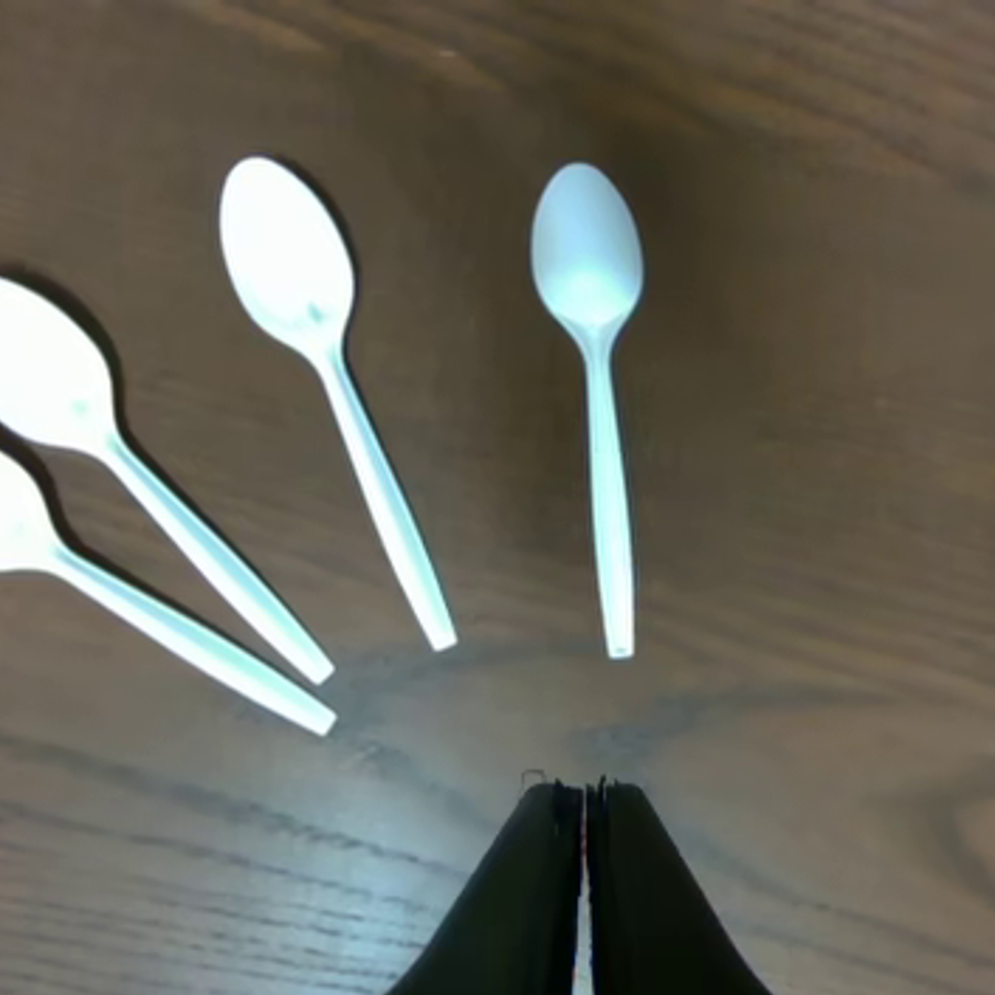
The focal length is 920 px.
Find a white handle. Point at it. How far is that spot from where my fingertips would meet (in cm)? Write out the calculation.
Where the fingertips would meet: pixel (565, 832), depth ≈ 9.5 cm
White handle: pixel (193, 644), depth ≈ 29.2 cm
Forward = object depth − fingertip depth = 29.2 − 9.5 = 19.7 cm
Right of the fingertips ≈ -12.1 cm
Down from the fingertips ≈ 1.0 cm
Total distance = √(forward² + right² + down²) = √(19.7² + (-12.1)² + 1.0²) = 23.1 cm
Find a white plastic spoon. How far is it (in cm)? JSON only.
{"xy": [23, 353], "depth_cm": 29.1}
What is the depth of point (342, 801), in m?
0.294
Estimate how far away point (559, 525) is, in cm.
30.7
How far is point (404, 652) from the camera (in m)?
0.299
